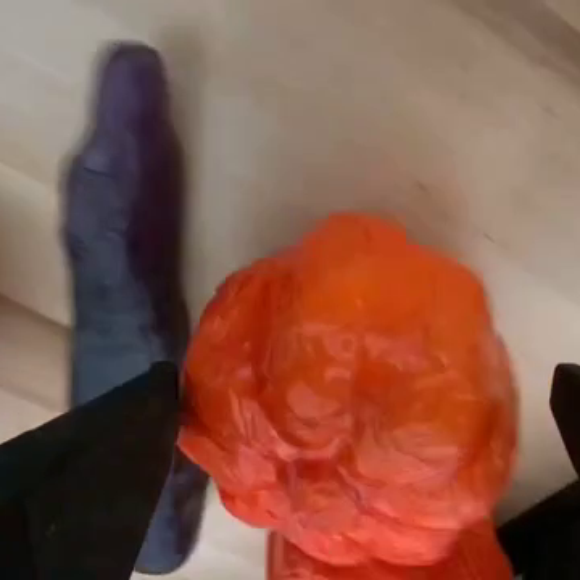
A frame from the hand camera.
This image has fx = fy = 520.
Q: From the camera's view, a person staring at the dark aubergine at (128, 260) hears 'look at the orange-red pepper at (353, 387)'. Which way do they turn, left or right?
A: right
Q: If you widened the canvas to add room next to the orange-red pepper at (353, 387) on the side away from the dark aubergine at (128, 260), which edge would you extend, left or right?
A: right
